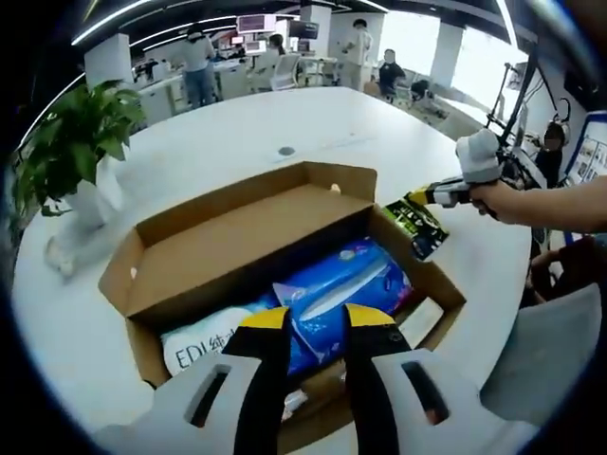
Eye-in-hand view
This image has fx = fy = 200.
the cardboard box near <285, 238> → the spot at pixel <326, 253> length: 5 cm
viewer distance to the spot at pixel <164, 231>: 24 cm
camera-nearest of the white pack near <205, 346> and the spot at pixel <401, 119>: the white pack near <205, 346>
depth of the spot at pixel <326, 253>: 22 cm
